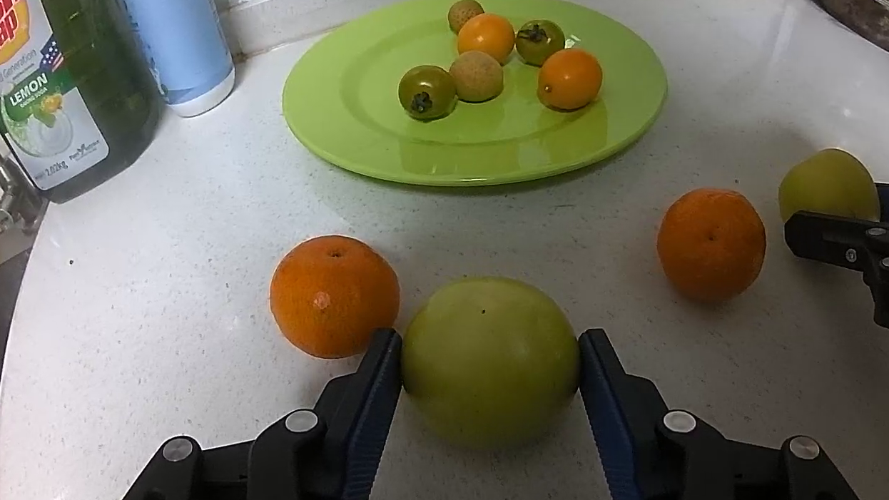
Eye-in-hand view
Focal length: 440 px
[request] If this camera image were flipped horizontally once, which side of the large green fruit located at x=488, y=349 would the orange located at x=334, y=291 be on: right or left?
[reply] right
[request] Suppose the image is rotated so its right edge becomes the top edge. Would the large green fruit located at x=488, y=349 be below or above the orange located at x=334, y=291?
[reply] above
